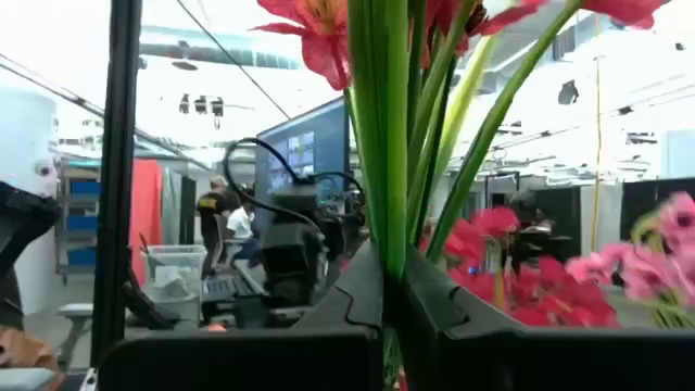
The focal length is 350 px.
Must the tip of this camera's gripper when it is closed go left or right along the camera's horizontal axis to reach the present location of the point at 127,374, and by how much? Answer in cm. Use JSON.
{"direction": "left", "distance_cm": 3.4}

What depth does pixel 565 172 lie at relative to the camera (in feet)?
10.47

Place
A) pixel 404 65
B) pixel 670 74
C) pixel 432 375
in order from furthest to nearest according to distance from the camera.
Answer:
1. pixel 670 74
2. pixel 404 65
3. pixel 432 375

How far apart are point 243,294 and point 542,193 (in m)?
3.30

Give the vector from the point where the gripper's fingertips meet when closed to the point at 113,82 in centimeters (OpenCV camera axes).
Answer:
(-38.5, -19.8, 43.6)

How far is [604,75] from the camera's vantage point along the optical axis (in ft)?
10.37

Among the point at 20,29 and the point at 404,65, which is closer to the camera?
the point at 404,65

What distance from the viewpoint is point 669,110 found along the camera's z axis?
282.4 centimetres

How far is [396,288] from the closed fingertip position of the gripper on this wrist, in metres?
0.03

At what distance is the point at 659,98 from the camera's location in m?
2.88

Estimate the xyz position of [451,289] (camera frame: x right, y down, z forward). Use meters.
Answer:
(0.020, 0.019, 0.072)

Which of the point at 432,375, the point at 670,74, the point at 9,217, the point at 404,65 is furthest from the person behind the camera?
the point at 670,74

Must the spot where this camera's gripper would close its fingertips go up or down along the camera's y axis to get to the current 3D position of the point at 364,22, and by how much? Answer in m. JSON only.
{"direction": "up", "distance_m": 0.060}

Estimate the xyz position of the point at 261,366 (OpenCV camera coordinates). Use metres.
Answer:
(-0.009, 0.017, 0.035)

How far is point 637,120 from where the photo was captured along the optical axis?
115.78 inches

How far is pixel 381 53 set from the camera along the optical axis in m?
0.08

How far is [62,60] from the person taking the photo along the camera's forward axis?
10.402 feet

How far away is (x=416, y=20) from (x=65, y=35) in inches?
168.78

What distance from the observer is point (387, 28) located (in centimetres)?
8.3

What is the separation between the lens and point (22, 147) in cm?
295.8

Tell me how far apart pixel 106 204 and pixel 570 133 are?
3.67 m

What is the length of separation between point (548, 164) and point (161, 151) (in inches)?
141.56

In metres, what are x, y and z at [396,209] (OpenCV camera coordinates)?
(0.012, 0.003, 0.090)

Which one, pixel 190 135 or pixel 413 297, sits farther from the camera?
pixel 190 135

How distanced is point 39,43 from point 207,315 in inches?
160.35

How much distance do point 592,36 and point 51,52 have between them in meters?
4.97

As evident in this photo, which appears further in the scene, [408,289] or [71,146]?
[71,146]
